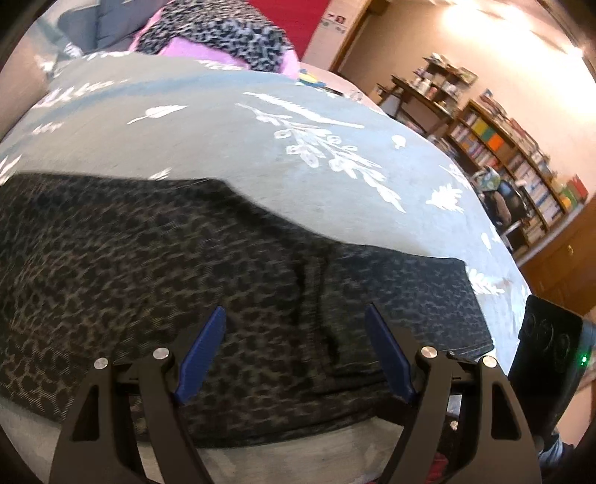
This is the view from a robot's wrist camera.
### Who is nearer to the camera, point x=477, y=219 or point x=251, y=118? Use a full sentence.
For point x=477, y=219 versus point x=251, y=118, closer to the camera is point x=251, y=118.

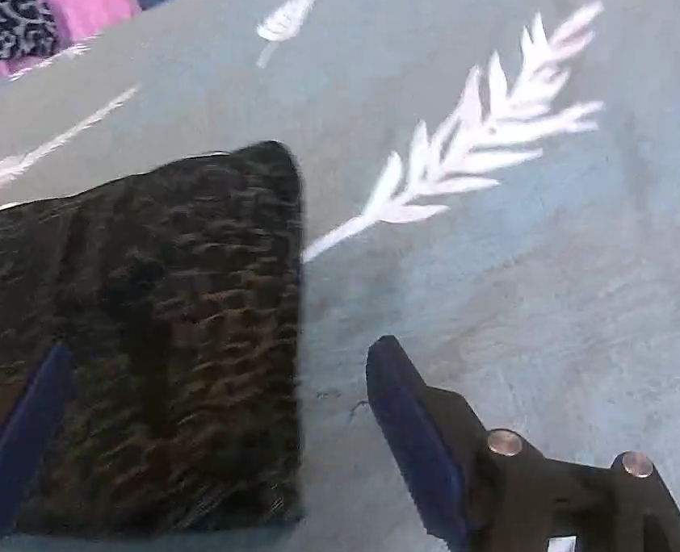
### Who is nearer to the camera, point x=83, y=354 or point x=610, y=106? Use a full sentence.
For point x=83, y=354 versus point x=610, y=106, closer to the camera is point x=83, y=354.

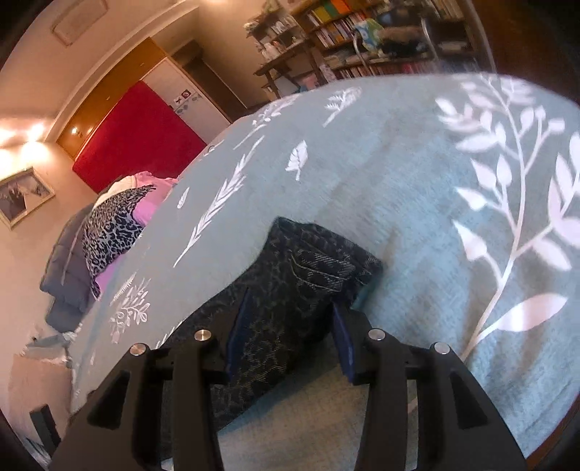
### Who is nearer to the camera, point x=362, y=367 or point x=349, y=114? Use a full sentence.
For point x=362, y=367 versus point x=349, y=114, closer to the camera is point x=362, y=367.

